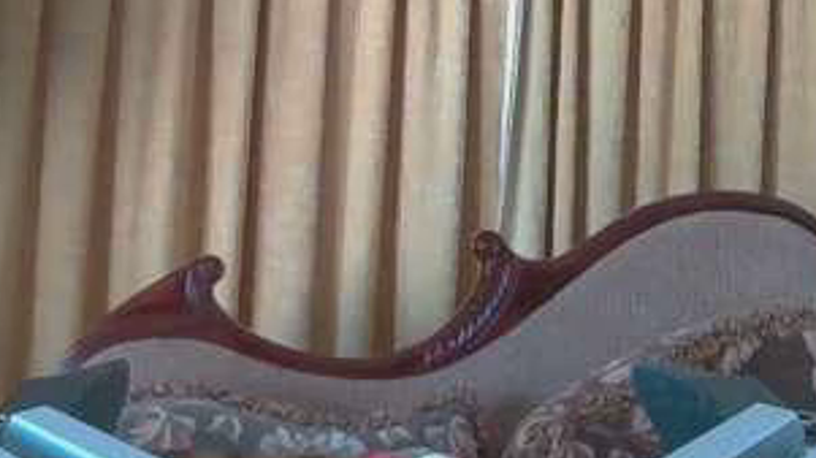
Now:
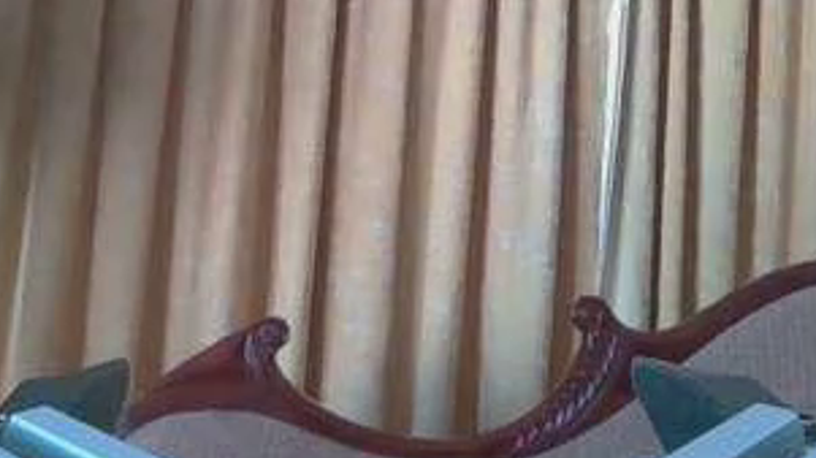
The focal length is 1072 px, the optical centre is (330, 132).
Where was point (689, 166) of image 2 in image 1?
[580, 115]
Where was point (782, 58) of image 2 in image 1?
[661, 16]
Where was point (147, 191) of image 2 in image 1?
[89, 146]
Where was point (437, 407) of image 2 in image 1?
[357, 330]
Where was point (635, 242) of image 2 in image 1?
[532, 183]
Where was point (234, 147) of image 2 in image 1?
[169, 104]
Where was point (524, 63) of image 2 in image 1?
[432, 24]
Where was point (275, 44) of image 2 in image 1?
[204, 9]
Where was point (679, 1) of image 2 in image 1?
out of view
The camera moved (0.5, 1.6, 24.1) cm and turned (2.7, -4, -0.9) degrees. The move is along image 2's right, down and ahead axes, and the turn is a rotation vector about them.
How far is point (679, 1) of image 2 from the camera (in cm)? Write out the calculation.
Same point in image 1: out of view, so can't triangulate
Estimated depth ~ 248.1 cm
